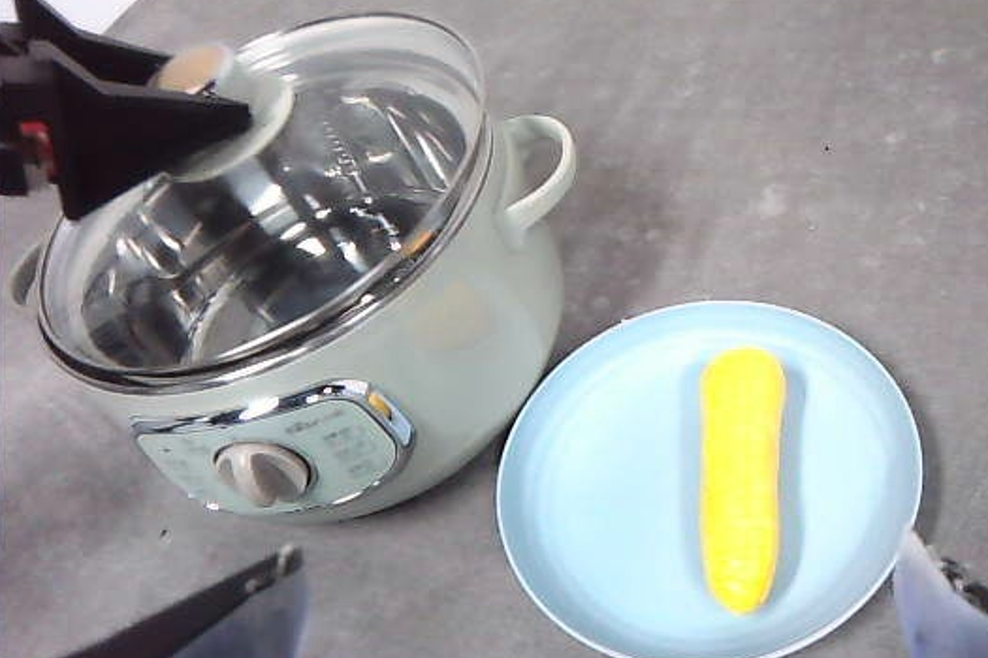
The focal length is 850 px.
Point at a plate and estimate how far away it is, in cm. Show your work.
Location: (601, 457)
Edge pixels: (499, 485), (919, 485)
Size in the image = 919 - 499 = 420 px
Real size ~ 19.7 cm
Distance = focal length * real size / size in the image = 850 * 19.7 / 420 = 39.9 cm
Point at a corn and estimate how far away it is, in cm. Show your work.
Location: (742, 386)
Edge pixels: (702, 481), (778, 481)
Size in the image = 778 - 702 = 76 px
Real size ~ 3.4 cm
Distance = focal length * real size / size in the image = 850 * 3.4 / 76 = 38.0 cm
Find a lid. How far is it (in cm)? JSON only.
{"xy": [296, 222], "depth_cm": 50.8}
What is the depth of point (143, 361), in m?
0.437
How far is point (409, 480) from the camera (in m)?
0.417
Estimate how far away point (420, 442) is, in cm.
40.5
